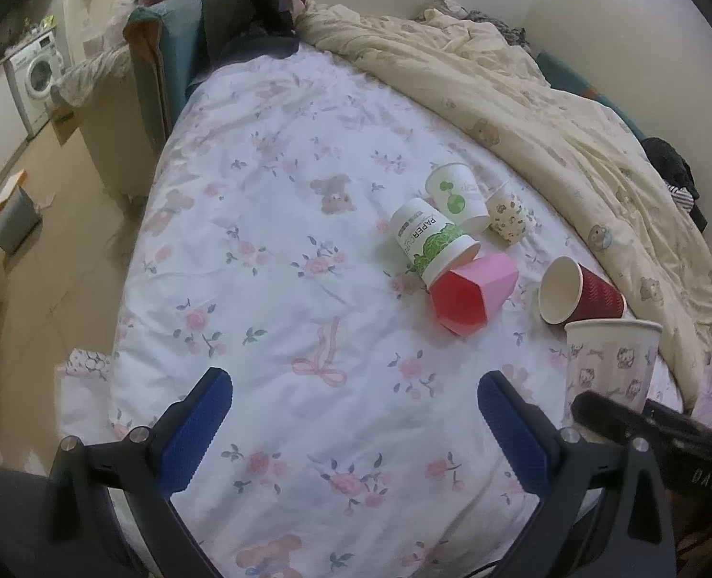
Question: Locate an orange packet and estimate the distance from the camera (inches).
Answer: Not visible

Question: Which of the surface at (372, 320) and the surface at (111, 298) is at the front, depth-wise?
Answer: surface at (372, 320)

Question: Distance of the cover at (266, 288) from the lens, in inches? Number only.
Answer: 10.5

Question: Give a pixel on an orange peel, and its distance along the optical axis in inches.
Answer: Not in the image

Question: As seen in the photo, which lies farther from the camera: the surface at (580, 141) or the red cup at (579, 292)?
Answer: surface at (580, 141)

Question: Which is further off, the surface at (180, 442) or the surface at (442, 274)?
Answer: surface at (442, 274)

